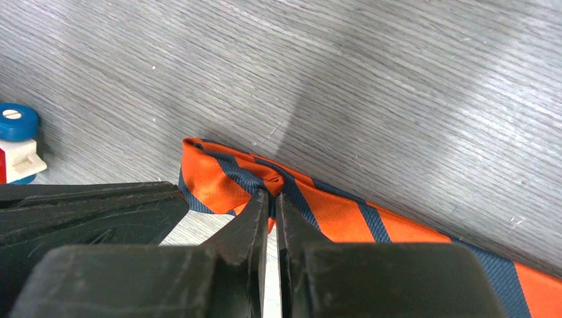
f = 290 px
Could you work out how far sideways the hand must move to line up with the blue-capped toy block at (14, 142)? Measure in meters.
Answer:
left: 0.174 meters
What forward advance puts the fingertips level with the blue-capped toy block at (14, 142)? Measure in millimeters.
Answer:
52 millimeters
